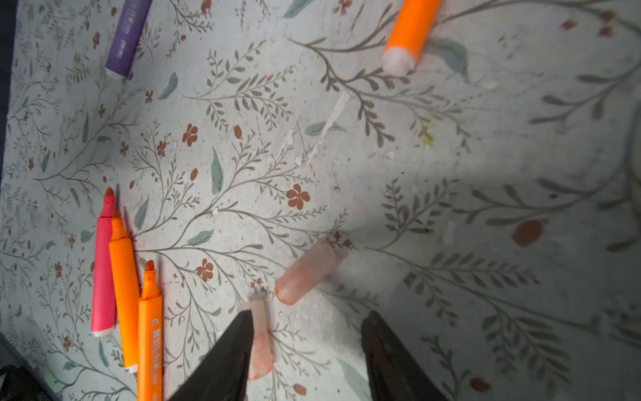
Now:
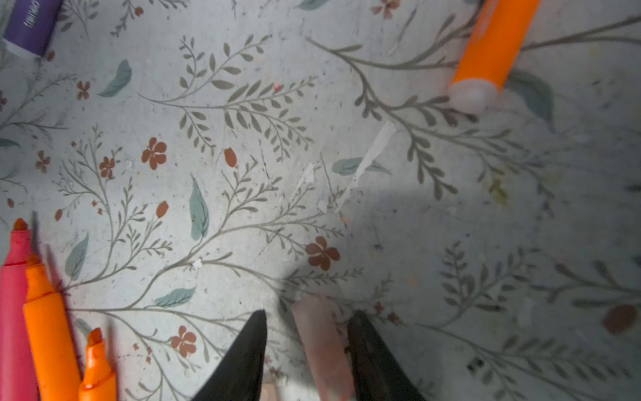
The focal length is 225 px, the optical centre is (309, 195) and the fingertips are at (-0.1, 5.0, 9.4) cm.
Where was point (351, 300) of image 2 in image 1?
[318, 231]
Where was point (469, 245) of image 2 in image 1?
[404, 181]
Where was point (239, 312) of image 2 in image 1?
[241, 246]
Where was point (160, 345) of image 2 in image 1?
[190, 273]
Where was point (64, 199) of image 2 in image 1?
[135, 174]
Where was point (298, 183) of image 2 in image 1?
[281, 145]
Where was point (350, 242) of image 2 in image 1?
[317, 186]
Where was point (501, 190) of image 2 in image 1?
[428, 134]
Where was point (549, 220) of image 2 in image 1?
[466, 154]
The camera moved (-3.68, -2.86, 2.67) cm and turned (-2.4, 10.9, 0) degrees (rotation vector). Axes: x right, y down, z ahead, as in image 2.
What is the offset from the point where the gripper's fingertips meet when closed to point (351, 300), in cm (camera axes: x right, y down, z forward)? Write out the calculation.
In image 1: (318, 231)
Lens distortion: small
With the camera's turn undone = (318, 231) rotated by (2.4, -10.9, 0) degrees = (275, 222)
Shift in y = 222 − 300 = -78 px
Pixels from centre = 222 − 195 = 27 px
Depth = (focal length × move down − pixels from centre × move ahead) / shift = (225 × (-2.86) − 27 × 2.67) / (-78) = (-643.5 − 72.09) / (-78) = -715.59 / (-78) = 9.2 cm
Right of the camera ≈ 1.7 cm
Down from the camera ≈ 4.0 cm
From the fingertips = (right, down, depth) − fingertips = (1.7, 4.0, 9.2) − (-0.1, 5.0, 9.4) = (1.8, -1.0, -0.2) cm
Between the fingers? maybe
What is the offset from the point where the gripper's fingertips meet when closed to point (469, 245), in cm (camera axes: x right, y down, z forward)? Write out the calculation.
In image 1: (404, 181)
Lens distortion: small
With the camera's turn undone = (404, 181) rotated by (2.4, -10.9, 0) degrees = (357, 173)
Shift in x = 357 − 469 = -112 px
Pixels from centre = 357 − 309 = 48 px
Depth = (focal length × move right − pixels from centre × move ahead) / shift = (225 × (-3.68) − 48 × 2.67) / (-112) = (-828 − 128.16) / (-112) = -956.16 / (-112) = 8.5 cm
Right of the camera = (x − centre x) × depth / focal length = (469 − 309) × 8.5 / 225 = 6.0 cm
Down from the camera = (y − centre y) × depth / focal length = (245 − 195) × 8.5 / 225 = 1.9 cm
From the fingertips = (right, down, depth) − fingertips = (6.0, 1.9, 8.5) − (-0.1, 5.0, 9.4) = (6.1, -3.1, -0.9) cm
Between the fingers? no
